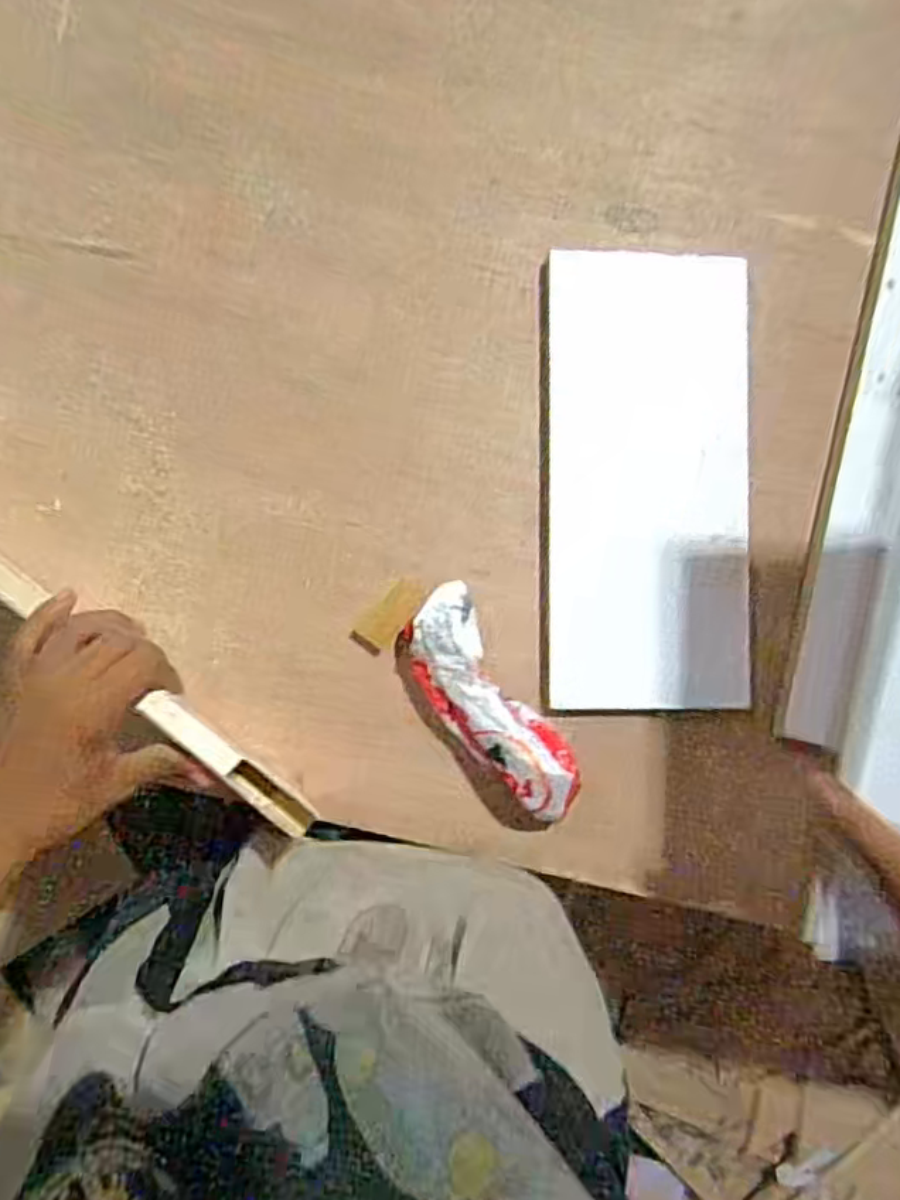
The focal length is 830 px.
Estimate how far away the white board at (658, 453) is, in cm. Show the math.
Edge pixels: (646, 251), (646, 712)
True size ≈ 36.4 cm
Apparent size = 712 - 251 = 461 px
Depth = focal length · true size / apparent size = 830 · 36.4 / 461 = 65.5 cm
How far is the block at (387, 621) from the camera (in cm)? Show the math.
Edge pixels: (413, 580), (364, 650)
True size ≈ 6.6 cm
Apparent size = √((413 - 364)² + (650 - 580)²) = 85 px
Depth = focal length · true size / apparent size = 830 · 6.6 / 85 = 64.4 cm
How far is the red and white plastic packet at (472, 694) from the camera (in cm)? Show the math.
Edge pixels: (420, 606), (560, 821)
True size ≈ 19.3 cm
Apparent size = √((560 - 420)² + (821 - 606)²) = 257 px
Depth = focal length · true size / apparent size = 830 · 19.3 / 257 = 62.3 cm
